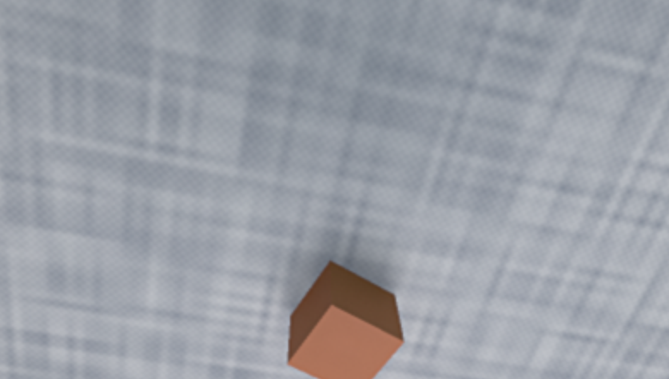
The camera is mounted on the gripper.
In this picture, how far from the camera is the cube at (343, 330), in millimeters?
The cube at (343, 330) has a depth from the camera of 132 mm.
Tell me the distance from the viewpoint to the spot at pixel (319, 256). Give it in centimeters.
Measured from the camera, the spot at pixel (319, 256) is 14.7 cm away.
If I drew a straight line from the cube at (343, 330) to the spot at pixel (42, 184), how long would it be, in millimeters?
The Euclidean distance from the cube at (343, 330) to the spot at pixel (42, 184) measures 75 mm.
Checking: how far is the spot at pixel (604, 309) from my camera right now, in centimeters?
The spot at pixel (604, 309) has a depth from the camera of 15.5 cm.
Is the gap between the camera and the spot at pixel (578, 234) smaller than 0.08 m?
No
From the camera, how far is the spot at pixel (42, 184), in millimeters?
The estimated depth of the spot at pixel (42, 184) from the camera is 138 mm.
